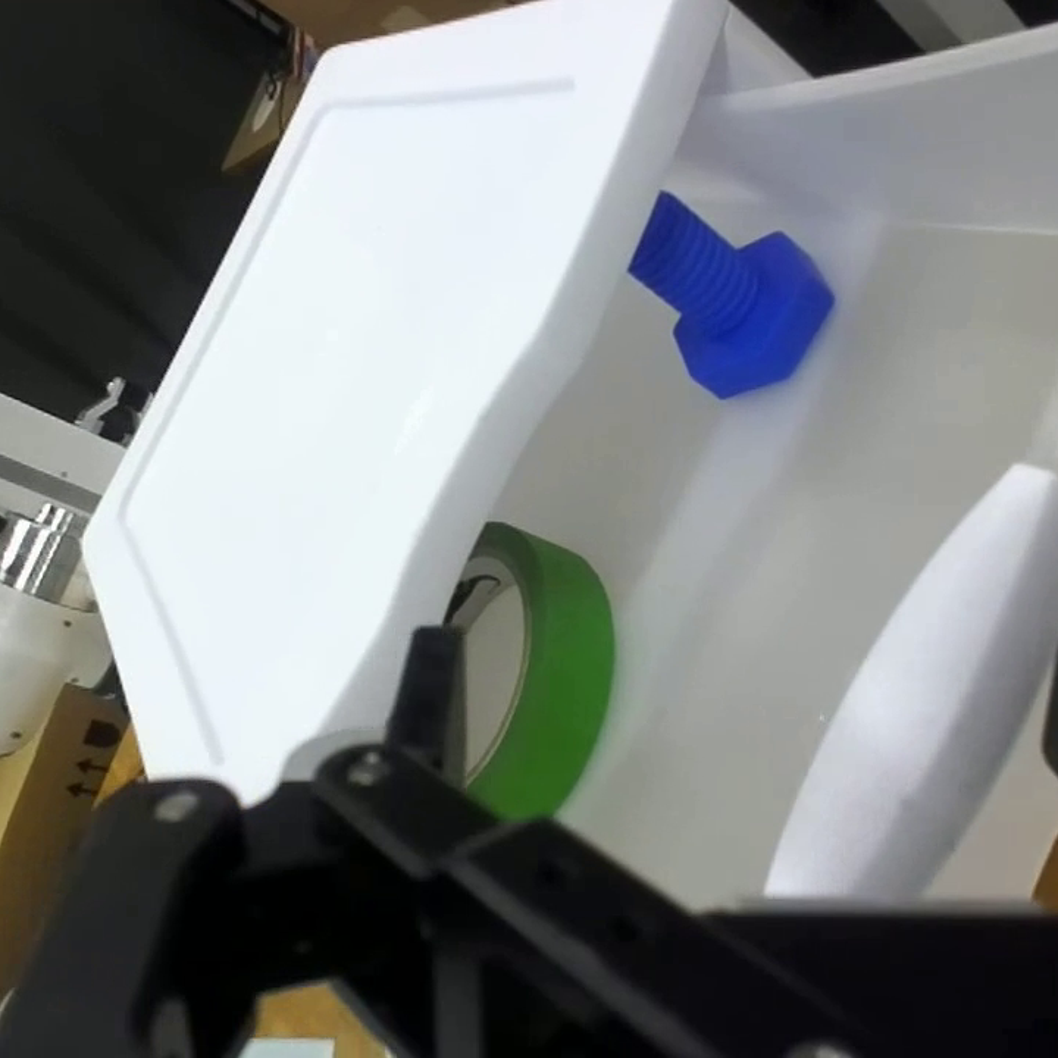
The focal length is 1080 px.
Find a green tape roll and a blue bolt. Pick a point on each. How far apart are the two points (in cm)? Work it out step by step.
Green tape roll: at (532, 766), depth ~ 31.5 cm
Blue bolt: at (754, 299), depth ~ 30.1 cm
Gap across the image ~ 14.7 cm
Depth gap = 31.5 - 30.1 = 1.4 cm
Distance = sqrt(gap across the image**2 + depth gap**2) = sqrt(14.7**2 + 1.4**2) = 14.8 cm
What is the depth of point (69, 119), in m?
1.957
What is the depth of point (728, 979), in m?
0.077
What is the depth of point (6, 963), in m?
1.463
